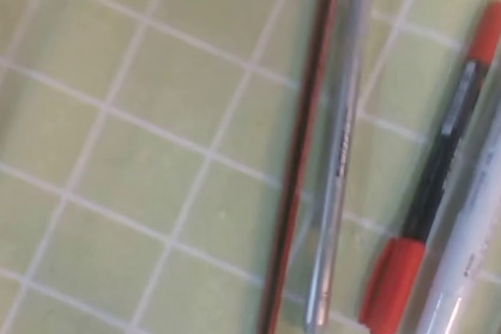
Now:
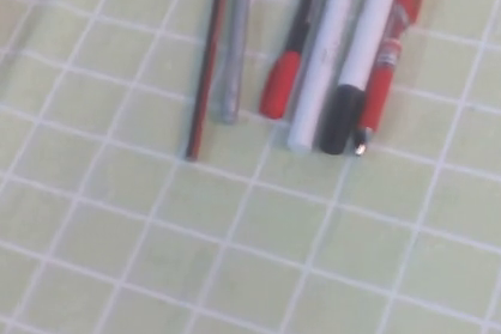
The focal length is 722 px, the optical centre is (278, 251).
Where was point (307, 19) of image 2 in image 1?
[442, 185]
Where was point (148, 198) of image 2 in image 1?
out of view
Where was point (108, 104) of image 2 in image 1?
[133, 270]
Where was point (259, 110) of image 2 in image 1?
[359, 318]
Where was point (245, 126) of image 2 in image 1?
out of view
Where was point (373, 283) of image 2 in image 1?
out of view
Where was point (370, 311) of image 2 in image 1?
out of view
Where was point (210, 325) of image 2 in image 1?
out of view
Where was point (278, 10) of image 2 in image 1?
[396, 144]
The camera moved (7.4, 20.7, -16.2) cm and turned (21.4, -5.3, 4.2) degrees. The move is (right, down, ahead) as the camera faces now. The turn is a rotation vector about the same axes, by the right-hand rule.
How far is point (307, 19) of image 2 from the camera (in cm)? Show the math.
Same point in image 1: (442, 185)
Lens distortion: small
With the camera's turn undone = (442, 185) rotated by (-21.4, 5.3, -4.2) degrees = (526, 447)
Shift in y = 447 - 19 = 428 px
Pixels from centre = 447 - 251 = 196 px
Depth = (focal length * move down - pixels from centre * move ahead) / shift = (722 * 20.7 - 196 * (-16.2)) / 428 = (14945.4 - (-3175.2)) / 428 = 18120.6 / 428 = 42.3 cm
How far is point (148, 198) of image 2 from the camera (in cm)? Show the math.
Same point in image 1: out of view, so can't triangulate
Estimated depth: about 41.1 cm
